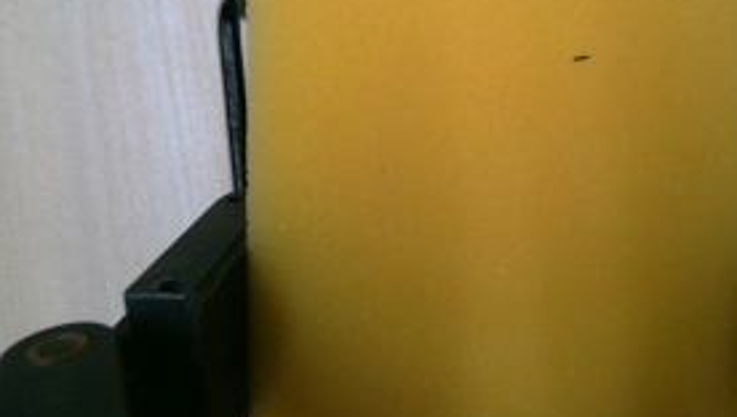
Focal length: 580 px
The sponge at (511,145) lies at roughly 6.8 centimetres from the camera.
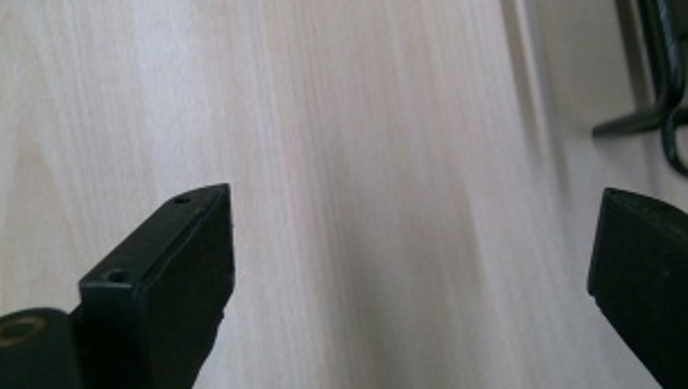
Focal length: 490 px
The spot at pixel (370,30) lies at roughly 15.1 centimetres from the camera.
